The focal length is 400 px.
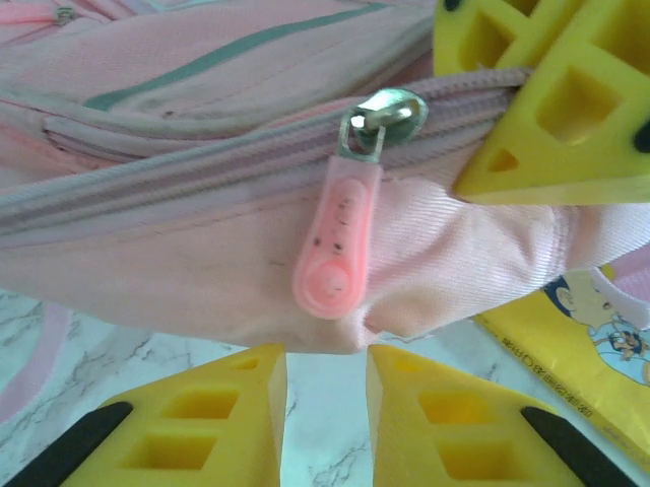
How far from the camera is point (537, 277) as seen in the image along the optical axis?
0.340ft

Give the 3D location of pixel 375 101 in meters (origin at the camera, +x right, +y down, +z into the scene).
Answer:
(0.009, -0.024, 0.068)

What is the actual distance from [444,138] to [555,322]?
0.215m

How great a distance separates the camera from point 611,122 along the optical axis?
60 mm

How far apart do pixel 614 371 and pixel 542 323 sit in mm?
46

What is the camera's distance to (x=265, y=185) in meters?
0.074

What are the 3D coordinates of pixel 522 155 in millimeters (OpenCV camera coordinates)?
(36, -16, 71)

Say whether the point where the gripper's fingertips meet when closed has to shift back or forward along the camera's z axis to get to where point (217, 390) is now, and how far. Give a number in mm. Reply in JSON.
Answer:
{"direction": "back", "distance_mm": 25}

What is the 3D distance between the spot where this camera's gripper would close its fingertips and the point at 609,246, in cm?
7.9

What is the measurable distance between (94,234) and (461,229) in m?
0.080

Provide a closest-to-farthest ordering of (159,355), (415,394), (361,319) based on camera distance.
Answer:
(415,394)
(361,319)
(159,355)

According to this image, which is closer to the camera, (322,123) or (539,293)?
(322,123)

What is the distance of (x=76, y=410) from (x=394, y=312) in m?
0.199

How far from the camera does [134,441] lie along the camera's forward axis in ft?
0.182

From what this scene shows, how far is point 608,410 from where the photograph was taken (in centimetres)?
21.7

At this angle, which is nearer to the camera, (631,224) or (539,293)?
(631,224)

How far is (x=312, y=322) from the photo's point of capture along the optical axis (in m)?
0.088

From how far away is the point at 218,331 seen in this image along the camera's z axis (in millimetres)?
92

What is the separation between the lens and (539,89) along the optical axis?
0.067 meters

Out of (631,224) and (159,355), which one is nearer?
(631,224)

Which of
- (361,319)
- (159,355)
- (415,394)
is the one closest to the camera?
(415,394)

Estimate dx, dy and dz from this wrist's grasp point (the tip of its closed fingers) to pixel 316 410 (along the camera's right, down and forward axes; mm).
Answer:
(-5, 62, 121)

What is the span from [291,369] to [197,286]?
15.5cm

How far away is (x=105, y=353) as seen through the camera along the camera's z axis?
22.2 centimetres

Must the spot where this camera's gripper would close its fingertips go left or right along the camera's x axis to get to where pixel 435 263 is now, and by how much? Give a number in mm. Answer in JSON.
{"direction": "right", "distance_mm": 24}

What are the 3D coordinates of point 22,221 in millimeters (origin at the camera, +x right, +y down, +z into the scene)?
(-66, -4, 86)

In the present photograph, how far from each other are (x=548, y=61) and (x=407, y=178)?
0.030 m
